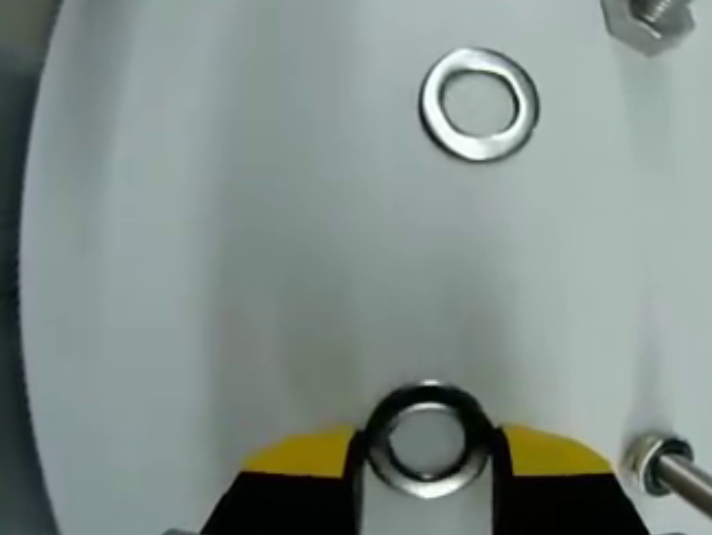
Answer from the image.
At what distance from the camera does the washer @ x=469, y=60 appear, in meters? Looks like 0.134 m.
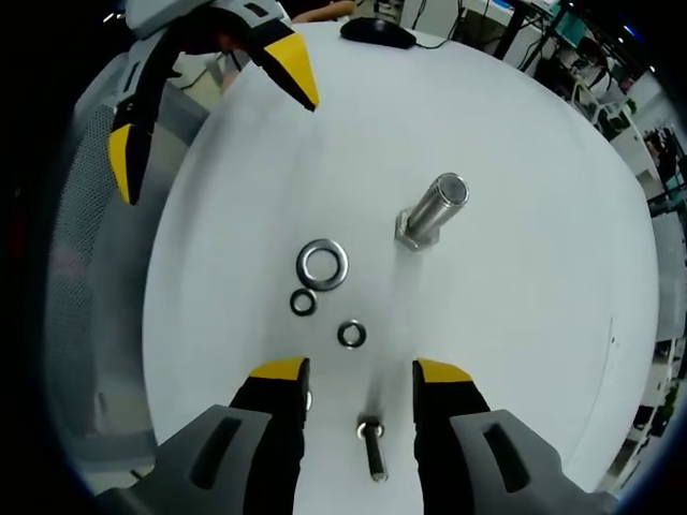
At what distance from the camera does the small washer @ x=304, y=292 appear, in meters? Looks like 0.151 m.
